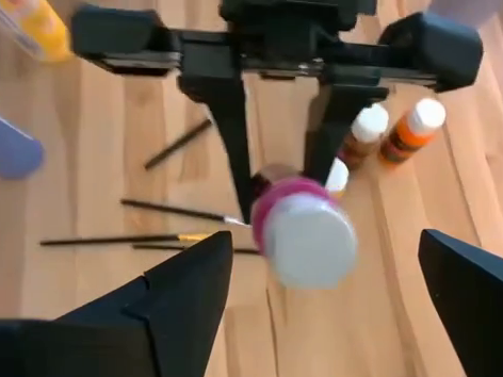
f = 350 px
Prompt: Could you tell me the width of the small orange-banded bottle near (418, 126), in cm?
Response: about 3.2 cm

Prompt: Ranking the small orange-banded bottle near (418, 126) and the dark thin shaft near (181, 142) by distance from the camera, which comes out farther?
Response: the dark thin shaft

